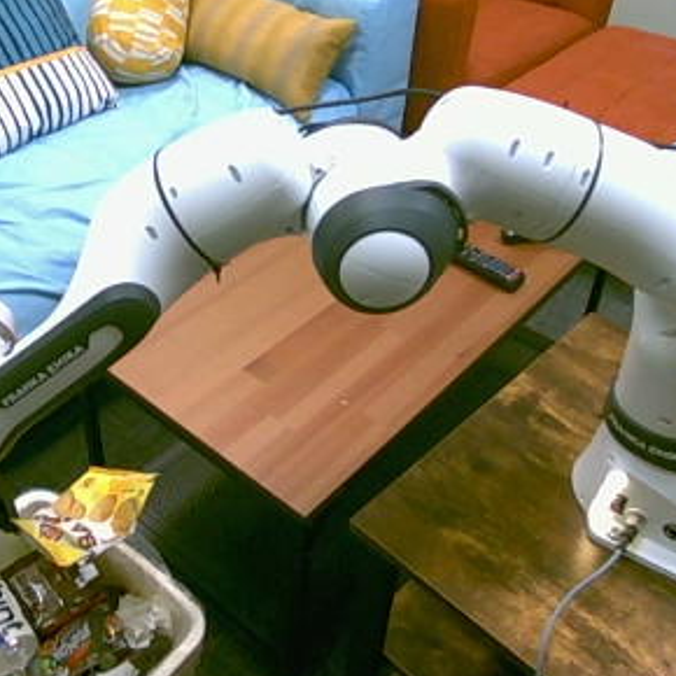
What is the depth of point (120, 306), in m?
0.73
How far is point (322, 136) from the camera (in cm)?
80.4
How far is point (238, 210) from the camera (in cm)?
72.9
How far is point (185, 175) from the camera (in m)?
0.73
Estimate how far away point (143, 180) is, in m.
0.75
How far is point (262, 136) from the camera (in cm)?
72.6
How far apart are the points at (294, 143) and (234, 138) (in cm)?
4.8
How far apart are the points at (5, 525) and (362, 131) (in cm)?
58.3
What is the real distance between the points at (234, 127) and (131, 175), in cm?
9.8
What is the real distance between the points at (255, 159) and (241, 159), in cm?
1.1
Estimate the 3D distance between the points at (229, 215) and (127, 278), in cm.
9.6
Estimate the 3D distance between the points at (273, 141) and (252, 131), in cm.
1.9
